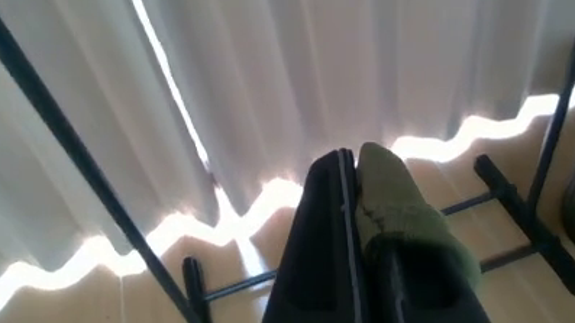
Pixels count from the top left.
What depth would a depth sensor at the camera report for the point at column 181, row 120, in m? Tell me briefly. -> Depth: 0.933 m.
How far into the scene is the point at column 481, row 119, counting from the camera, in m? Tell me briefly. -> Roughly 1.151 m from the viewpoint.
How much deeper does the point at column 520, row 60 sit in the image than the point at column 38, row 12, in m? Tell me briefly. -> Approximately 0.323 m.
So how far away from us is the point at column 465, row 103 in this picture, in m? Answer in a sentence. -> The point at column 465, row 103 sits about 1.100 m away.
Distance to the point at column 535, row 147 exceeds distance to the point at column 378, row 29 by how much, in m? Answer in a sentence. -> I'd say 0.235 m.
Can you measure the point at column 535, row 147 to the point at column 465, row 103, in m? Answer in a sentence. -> I'd say 0.229 m.
